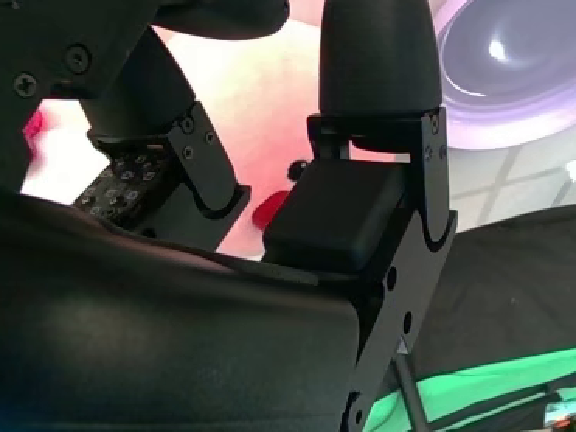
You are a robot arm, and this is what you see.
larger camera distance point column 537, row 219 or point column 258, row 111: point column 537, row 219
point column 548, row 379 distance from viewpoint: 103.8 cm
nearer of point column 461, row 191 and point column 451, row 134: point column 451, row 134
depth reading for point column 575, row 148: 51.0 cm
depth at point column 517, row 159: 49.7 cm
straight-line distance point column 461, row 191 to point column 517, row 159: 5.6 cm
